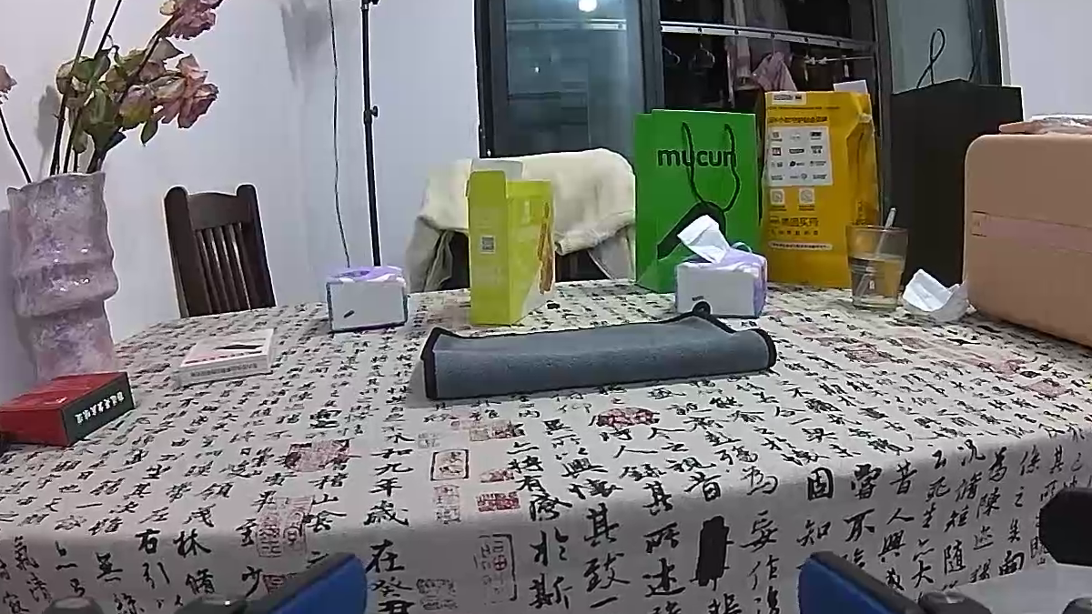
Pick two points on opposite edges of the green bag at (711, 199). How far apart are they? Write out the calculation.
True size ≈ 19.1 cm
Edges: (636, 201), (762, 199)
Size in the image = √((762 − 636)² + (201 − 199)²) = 126 px
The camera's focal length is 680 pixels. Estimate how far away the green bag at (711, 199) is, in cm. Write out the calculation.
Distance = focal length × true size ÷ size in the image = 680 × 19.1 ÷ 126 = 103.1 cm
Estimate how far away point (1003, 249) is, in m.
0.698
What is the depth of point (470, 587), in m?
0.354
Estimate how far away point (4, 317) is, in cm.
56.2
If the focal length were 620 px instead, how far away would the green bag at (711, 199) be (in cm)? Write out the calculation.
Distance = focal length × true size ÷ size in the image = 620 × 19.1 ÷ 126 = 94.0 cm
